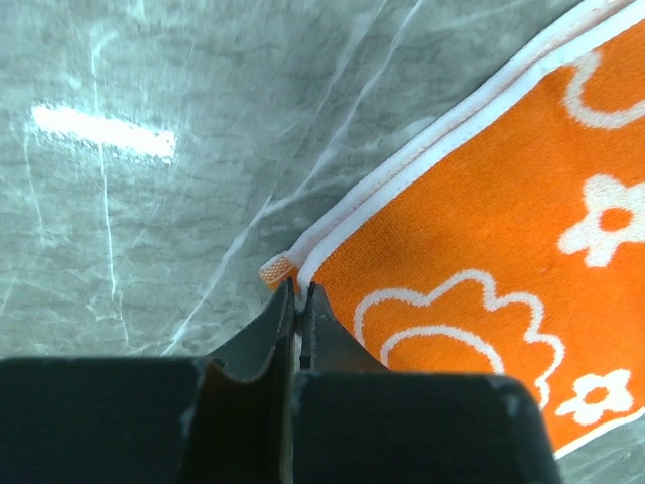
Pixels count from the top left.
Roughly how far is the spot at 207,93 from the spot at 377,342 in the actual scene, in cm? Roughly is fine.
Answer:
About 13 cm
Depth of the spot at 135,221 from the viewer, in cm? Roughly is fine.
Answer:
About 15 cm
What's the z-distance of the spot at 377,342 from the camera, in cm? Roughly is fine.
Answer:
About 19 cm
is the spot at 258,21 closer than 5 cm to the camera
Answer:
No
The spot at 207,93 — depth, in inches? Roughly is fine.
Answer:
About 5 in
